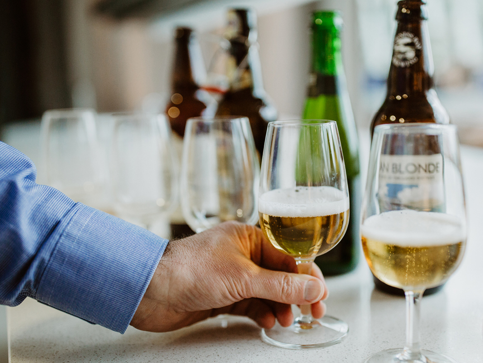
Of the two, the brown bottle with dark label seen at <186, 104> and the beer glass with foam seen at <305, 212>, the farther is the brown bottle with dark label.
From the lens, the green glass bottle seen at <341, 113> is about 69.4 cm away.
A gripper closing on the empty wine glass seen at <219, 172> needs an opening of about 6.6 cm.
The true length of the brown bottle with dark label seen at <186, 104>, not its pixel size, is 25.5 cm.
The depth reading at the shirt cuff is 51.2 cm.
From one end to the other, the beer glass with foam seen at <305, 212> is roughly 16.4 cm.
